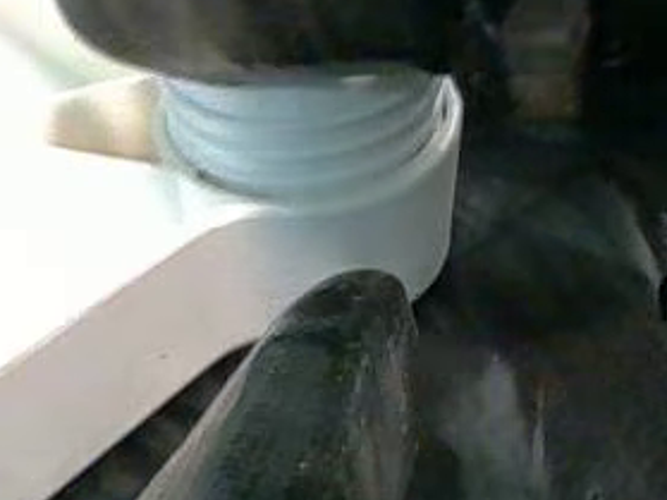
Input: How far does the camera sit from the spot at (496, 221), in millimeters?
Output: ~165 mm
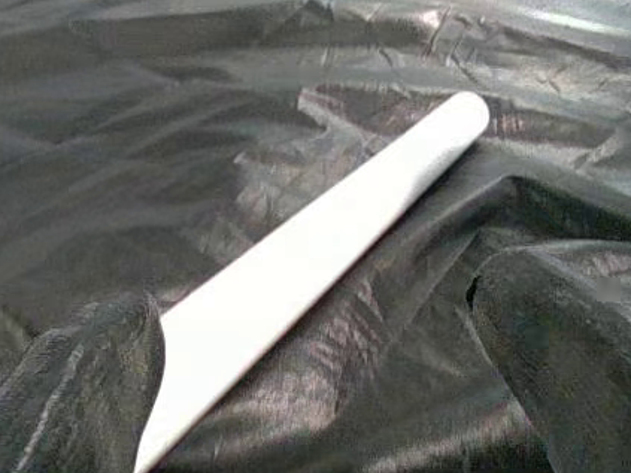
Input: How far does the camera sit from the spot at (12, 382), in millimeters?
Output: ~67 mm
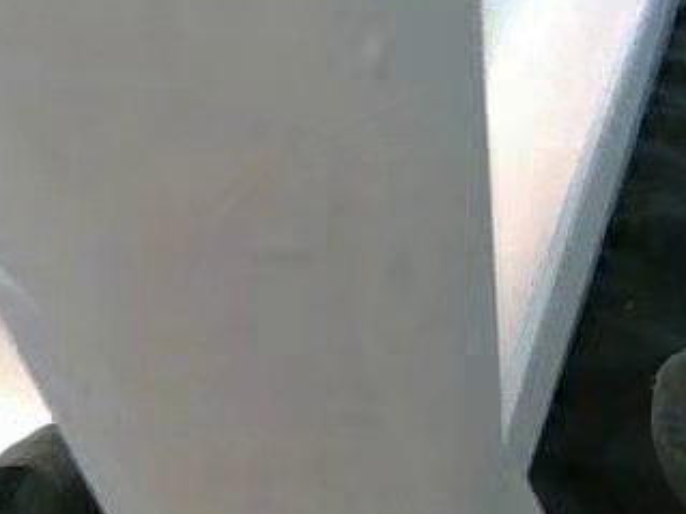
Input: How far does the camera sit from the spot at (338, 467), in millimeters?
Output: ~56 mm
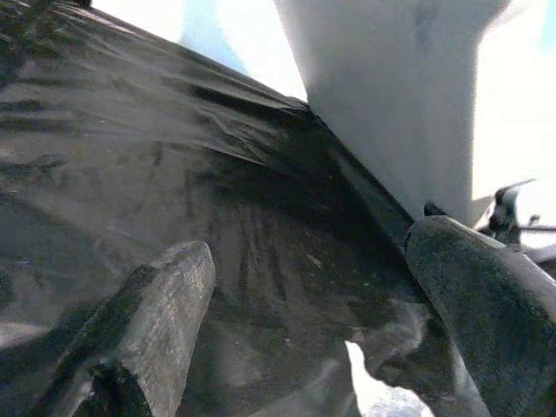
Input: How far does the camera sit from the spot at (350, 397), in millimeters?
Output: ~185 mm
